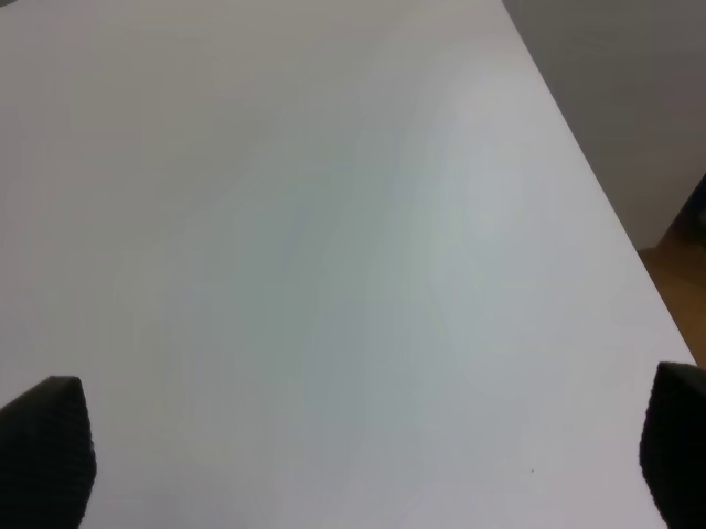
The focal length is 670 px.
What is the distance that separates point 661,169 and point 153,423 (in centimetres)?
92.3

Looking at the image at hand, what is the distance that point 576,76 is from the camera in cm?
82.7

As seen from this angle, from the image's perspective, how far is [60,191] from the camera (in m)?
0.401

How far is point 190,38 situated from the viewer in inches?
20.28

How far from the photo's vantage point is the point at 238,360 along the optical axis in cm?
33.3

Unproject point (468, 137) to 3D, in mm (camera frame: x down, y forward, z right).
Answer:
(-87, 457, 76)

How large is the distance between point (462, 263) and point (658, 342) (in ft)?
0.356

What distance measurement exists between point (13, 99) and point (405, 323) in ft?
1.016

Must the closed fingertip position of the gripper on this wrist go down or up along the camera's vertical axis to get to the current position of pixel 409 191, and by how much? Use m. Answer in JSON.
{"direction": "up", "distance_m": 0.076}

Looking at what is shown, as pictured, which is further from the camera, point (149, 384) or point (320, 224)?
point (320, 224)

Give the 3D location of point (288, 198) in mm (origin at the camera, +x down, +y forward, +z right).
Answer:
(-41, 408, -41)

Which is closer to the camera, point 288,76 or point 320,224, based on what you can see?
point 320,224

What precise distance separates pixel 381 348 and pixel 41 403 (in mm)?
247

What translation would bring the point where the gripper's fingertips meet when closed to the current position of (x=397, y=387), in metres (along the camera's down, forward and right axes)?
(0.030, 0.207, 0.018)

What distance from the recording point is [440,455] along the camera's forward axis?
1.001 feet

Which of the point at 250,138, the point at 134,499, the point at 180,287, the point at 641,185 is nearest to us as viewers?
the point at 134,499

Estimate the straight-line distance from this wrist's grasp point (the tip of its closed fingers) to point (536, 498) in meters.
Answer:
0.203

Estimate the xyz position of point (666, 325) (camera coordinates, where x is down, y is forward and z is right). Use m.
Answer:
(0.032, 0.360, 0.165)

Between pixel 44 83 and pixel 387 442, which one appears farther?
pixel 44 83

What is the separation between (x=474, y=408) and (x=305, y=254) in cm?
12.8

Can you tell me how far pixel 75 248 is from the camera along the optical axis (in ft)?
1.224

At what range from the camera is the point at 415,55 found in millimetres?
517

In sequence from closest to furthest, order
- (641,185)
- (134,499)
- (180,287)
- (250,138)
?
(134,499) < (180,287) < (250,138) < (641,185)

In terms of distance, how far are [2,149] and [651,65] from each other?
73.7 cm

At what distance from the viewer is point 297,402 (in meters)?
0.320

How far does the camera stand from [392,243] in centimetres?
38.9

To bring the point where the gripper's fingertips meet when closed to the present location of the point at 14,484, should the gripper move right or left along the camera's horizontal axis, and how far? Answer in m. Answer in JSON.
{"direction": "left", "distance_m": 0.049}
